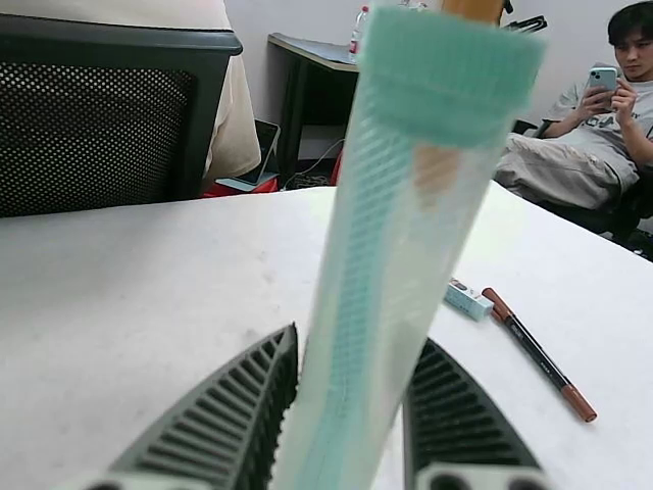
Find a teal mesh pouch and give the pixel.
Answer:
[408, 256]

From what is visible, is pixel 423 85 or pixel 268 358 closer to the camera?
pixel 423 85

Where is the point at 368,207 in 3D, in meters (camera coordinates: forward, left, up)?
(0.104, -0.012, 0.007)

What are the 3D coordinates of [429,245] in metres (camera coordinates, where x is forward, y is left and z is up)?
(0.105, -0.026, -0.001)

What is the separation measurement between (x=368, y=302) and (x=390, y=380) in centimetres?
2.3

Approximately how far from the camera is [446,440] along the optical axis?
0.318 ft

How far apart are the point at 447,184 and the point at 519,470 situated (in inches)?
2.23

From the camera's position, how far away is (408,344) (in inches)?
4.55

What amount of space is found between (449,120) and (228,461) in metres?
0.080

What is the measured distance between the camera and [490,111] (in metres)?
0.091

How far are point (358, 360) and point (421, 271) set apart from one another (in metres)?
0.028

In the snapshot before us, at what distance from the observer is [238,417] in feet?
0.334

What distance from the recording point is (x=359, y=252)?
108mm

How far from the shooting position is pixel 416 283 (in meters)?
0.108

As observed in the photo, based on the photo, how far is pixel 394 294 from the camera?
0.357 ft

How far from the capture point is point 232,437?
0.319 ft
